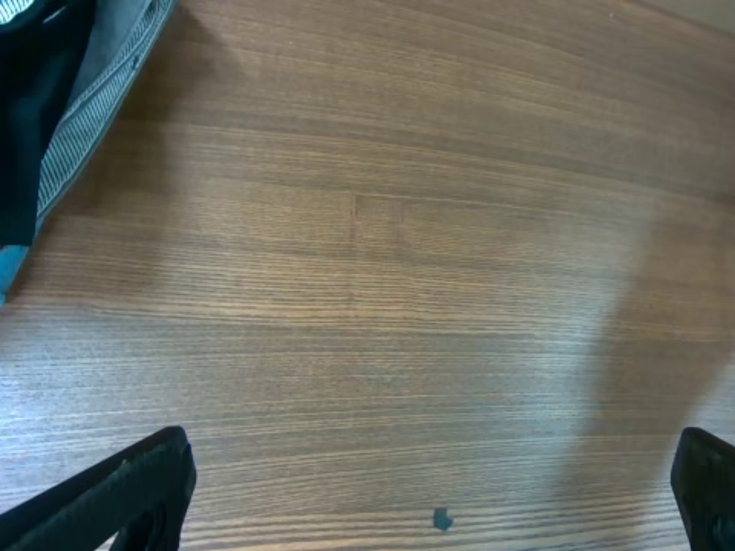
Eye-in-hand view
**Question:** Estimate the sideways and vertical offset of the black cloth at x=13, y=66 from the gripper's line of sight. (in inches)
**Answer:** 7.2 inches to the left and 2.4 inches up.

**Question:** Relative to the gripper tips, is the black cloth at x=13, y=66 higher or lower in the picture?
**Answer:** Higher.

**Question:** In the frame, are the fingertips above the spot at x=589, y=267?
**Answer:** No.

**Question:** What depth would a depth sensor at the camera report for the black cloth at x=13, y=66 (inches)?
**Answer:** 8.4 inches.

